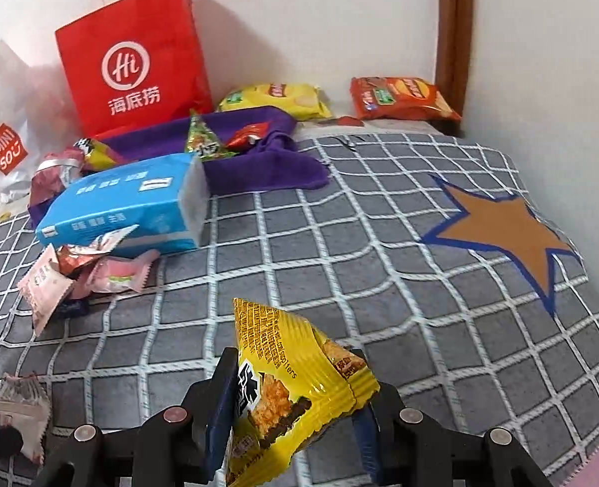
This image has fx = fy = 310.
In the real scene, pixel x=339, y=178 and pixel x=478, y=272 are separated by 16 centimeters, point to point.
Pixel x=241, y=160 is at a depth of 29 centimeters.
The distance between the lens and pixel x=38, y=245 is 28 centimeters.
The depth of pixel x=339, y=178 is 31 centimeters.
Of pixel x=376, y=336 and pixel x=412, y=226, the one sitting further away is pixel x=412, y=226.
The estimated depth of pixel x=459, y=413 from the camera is 13 centimeters.
